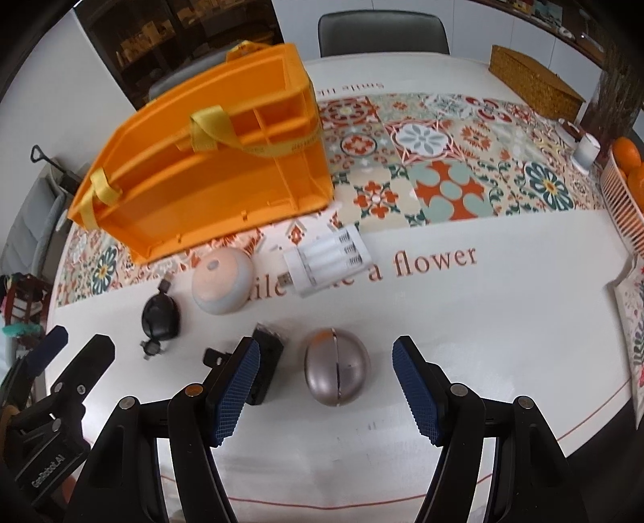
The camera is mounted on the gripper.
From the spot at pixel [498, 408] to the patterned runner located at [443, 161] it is 299 mm.
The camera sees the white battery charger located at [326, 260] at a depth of 236 mm.
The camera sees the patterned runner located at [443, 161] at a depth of 270 mm.
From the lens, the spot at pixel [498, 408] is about 65 mm away.
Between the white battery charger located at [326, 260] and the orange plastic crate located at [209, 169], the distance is 140 mm.
